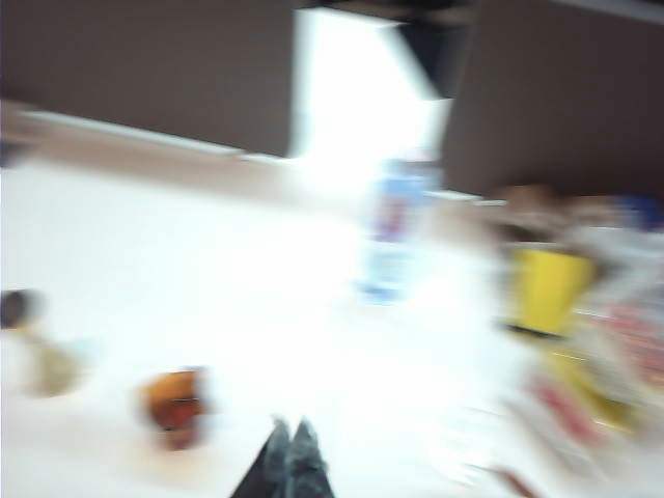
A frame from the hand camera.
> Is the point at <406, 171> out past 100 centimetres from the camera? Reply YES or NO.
NO
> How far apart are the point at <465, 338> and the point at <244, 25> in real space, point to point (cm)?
Roughly 50.0 centimetres
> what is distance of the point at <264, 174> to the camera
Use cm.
Roughly 79.4 centimetres
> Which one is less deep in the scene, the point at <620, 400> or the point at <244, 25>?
The point at <620, 400>
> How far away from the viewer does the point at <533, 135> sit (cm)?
Roughly 67.7 centimetres
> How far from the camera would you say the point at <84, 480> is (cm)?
Roughly 44.7 centimetres
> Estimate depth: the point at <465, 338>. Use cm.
Roughly 61.6 centimetres
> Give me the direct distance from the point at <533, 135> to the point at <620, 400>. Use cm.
Roughly 37.2 centimetres
